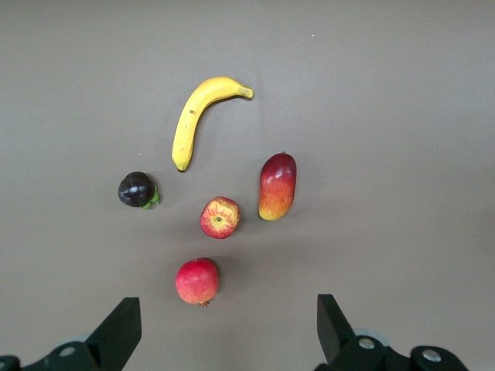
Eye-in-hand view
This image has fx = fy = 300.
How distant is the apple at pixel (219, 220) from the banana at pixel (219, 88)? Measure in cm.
~22.3 cm

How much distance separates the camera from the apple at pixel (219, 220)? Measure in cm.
~51.2 cm

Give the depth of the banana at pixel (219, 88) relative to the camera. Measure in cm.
~50.3 cm

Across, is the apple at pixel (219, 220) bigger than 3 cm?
yes

